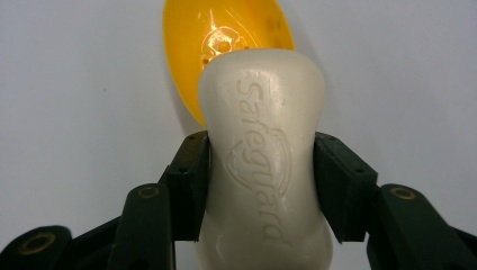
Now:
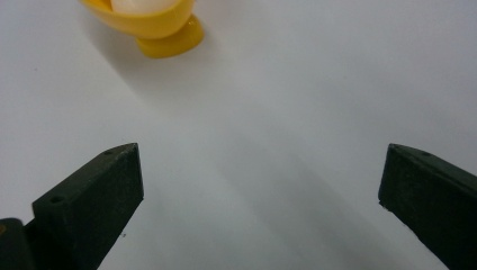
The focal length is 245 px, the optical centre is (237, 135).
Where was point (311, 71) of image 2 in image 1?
hidden
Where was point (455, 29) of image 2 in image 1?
out of view
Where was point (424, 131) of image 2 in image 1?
out of view
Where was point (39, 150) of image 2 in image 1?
[98, 186]
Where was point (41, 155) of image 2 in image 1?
[98, 192]
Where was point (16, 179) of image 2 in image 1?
[73, 207]
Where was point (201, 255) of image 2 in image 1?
out of view
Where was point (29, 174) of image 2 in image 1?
[85, 207]
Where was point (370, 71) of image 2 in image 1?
hidden
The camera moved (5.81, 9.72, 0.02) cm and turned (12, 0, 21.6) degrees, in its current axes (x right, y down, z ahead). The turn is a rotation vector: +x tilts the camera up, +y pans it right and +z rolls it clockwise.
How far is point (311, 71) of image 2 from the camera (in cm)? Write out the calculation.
In image 1: hidden, so can't triangulate
Depth ≈ 17.0 cm
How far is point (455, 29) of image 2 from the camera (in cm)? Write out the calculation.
In image 1: out of view, so can't triangulate
Depth ≈ 17.6 cm
